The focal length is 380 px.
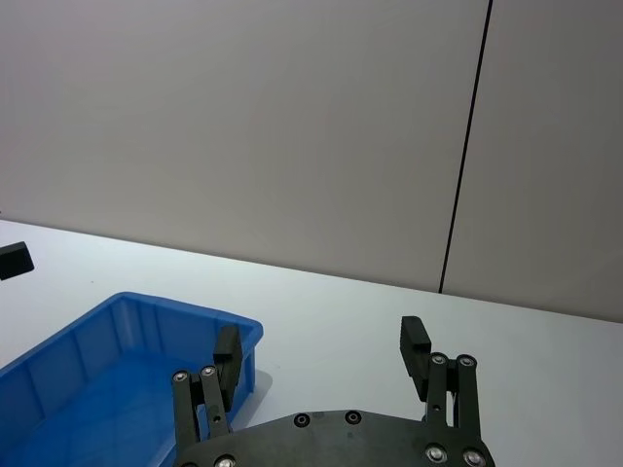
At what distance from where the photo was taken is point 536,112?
450mm

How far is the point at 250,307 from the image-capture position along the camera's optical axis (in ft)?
1.723

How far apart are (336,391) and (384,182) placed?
0.946 ft

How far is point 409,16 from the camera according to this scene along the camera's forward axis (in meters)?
0.457

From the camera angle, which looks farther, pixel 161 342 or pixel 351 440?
pixel 161 342

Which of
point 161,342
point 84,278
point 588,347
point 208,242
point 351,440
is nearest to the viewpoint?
point 351,440

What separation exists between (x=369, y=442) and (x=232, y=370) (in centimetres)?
6.7

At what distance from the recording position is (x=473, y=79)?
18.09 inches

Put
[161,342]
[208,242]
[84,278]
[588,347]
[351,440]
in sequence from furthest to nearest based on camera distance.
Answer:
[208,242] → [84,278] → [588,347] → [161,342] → [351,440]

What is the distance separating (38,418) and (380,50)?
534mm

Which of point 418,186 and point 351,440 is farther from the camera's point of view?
point 418,186

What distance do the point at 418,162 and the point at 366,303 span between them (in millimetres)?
206

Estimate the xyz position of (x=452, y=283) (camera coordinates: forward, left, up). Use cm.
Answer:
(56.3, -21.0, -7.3)

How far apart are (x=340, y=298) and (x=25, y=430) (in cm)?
37.4

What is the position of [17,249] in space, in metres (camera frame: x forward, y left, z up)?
(0.229, 0.176, -0.009)

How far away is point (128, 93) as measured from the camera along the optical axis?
610 millimetres

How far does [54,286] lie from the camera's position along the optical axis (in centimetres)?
55.9

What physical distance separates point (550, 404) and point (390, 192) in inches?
12.12

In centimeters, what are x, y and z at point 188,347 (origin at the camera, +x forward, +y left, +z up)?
(41.0, 13.0, -12.2)

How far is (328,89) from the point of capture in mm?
518

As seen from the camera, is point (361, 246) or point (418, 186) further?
point (361, 246)

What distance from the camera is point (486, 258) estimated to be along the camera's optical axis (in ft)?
1.747

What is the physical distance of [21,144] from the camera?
2.345ft
